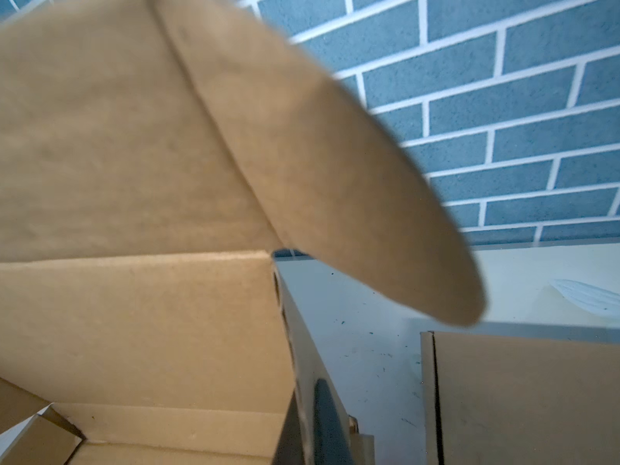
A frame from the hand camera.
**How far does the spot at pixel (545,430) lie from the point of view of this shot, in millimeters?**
The spot at pixel (545,430) sits 141 mm from the camera.

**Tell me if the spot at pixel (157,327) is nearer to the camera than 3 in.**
No

